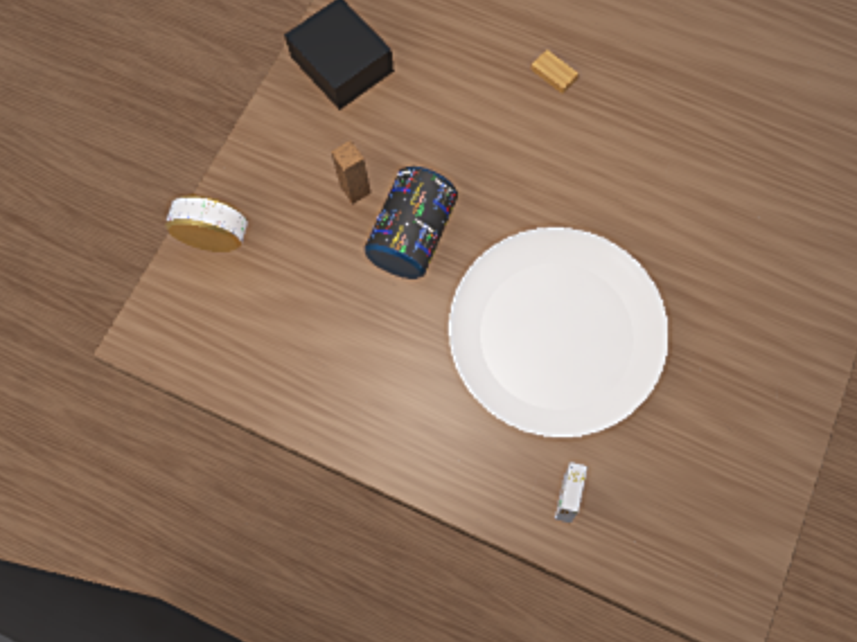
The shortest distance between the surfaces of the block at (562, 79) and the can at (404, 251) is 19.8 centimetres.
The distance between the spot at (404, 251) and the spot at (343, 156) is 12.6 centimetres.
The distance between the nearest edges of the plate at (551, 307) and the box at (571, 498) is 3.6 centimetres.
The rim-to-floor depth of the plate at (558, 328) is 2.3 centimetres.
